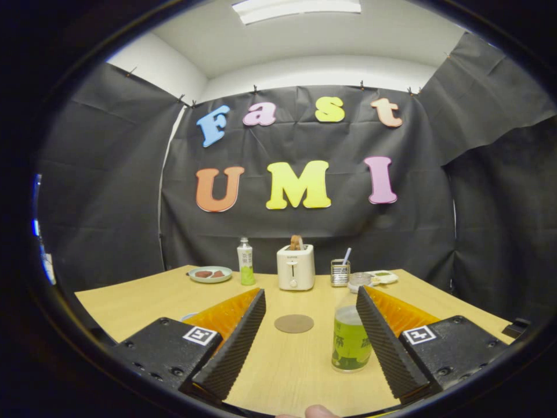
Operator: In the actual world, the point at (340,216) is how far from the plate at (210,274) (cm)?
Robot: 66.2
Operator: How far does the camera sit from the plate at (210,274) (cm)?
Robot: 71.9
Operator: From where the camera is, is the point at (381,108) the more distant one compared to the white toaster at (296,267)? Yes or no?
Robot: yes
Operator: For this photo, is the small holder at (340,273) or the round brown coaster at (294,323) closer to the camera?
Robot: round brown coaster
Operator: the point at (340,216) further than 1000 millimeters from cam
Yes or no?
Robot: no
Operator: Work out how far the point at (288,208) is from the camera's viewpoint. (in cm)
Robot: 91.4
